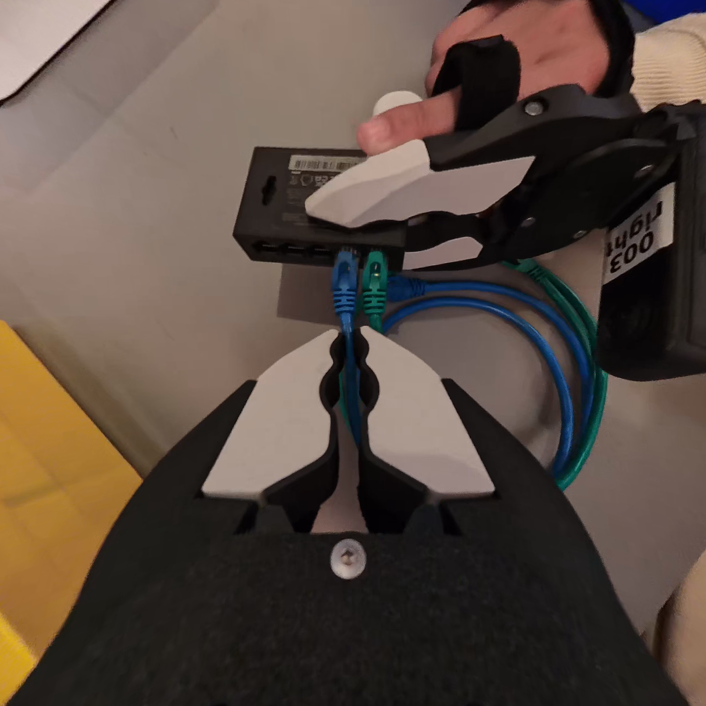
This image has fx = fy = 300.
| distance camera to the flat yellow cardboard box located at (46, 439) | 159 mm |
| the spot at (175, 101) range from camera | 218 mm |
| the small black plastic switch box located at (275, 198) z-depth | 145 mm |
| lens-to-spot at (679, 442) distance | 198 mm |
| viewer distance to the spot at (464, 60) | 102 mm |
